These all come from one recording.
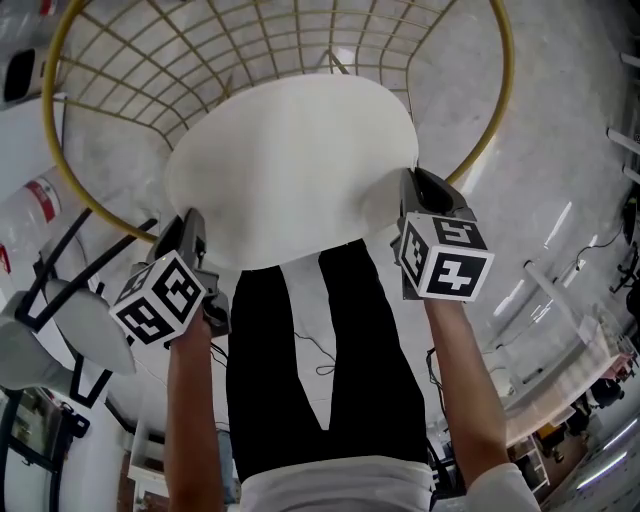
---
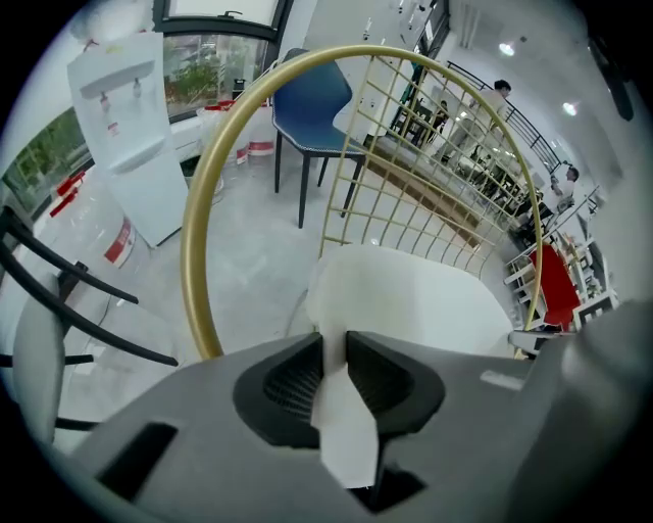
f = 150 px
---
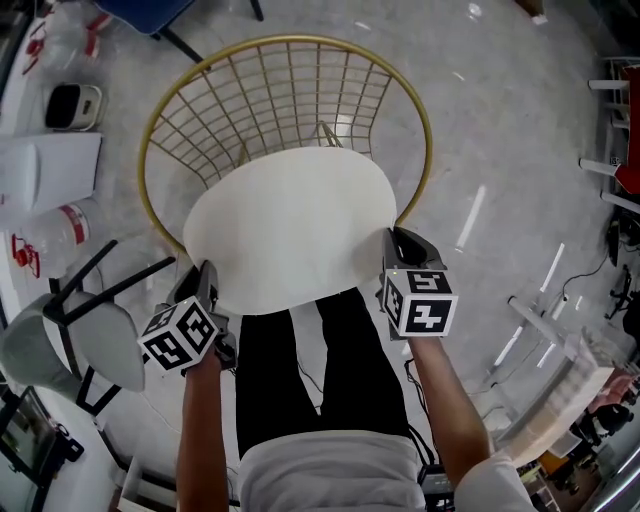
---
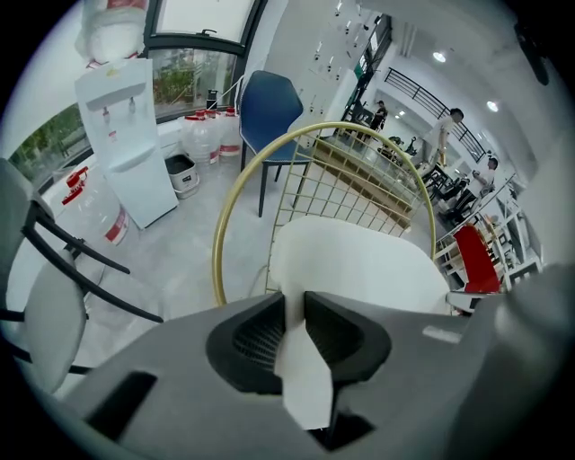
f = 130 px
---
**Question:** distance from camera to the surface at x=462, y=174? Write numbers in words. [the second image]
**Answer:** One hundred three inches

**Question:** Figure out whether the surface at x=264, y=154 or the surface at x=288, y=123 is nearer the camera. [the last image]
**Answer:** The surface at x=264, y=154

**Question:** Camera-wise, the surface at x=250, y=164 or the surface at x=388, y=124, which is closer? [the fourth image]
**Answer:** The surface at x=250, y=164

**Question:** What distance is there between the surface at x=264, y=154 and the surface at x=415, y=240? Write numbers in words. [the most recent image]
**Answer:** Ninety inches

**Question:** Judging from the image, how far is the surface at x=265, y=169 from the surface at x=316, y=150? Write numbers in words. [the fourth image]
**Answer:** Fifty-eight inches

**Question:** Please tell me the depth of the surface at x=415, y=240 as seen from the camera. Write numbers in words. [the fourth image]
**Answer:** Sixty inches

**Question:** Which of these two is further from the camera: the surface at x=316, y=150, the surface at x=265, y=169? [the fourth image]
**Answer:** The surface at x=316, y=150

